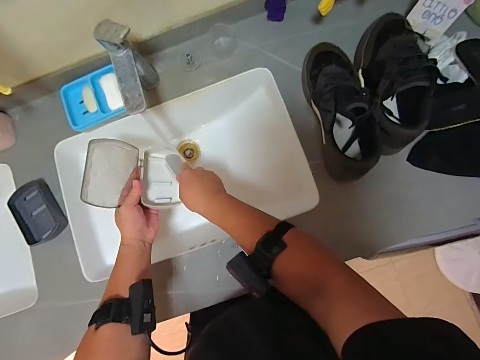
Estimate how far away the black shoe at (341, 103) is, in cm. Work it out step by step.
Edges: (320, 42), (359, 178)
True size across the view ≈ 27.8 cm
Size in the image = sqrt((359 - 320)^2 + (178 - 42)^2) = 141 px
Focal length ≈ 240 px
Distance = focal length * true size / size in the image = 240 * 27.8 / 141 = 47.3 cm
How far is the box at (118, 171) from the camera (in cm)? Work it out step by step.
Edges: (81, 186), (178, 186)
True size across the view ≈ 20.9 cm
Size in the image = 178 - 81 = 97 px
Distance = focal length * true size / size in the image = 240 * 20.9 / 97 = 51.7 cm
